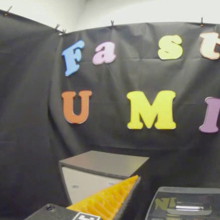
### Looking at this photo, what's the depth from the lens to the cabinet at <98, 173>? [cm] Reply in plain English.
The cabinet at <98, 173> lies at roughly 64.4 centimeters from the camera.

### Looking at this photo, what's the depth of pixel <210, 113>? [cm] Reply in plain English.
Pixel <210, 113> lies at roughly 96.0 centimeters from the camera.

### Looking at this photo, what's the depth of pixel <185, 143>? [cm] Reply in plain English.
Pixel <185, 143> lies at roughly 105.1 centimeters from the camera.

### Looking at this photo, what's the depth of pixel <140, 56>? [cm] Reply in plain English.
Pixel <140, 56> lies at roughly 120.6 centimeters from the camera.

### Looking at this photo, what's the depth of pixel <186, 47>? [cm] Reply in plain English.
Pixel <186, 47> lies at roughly 103.8 centimeters from the camera.

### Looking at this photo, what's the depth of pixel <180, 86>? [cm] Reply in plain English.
Pixel <180, 86> lies at roughly 104.9 centimeters from the camera.

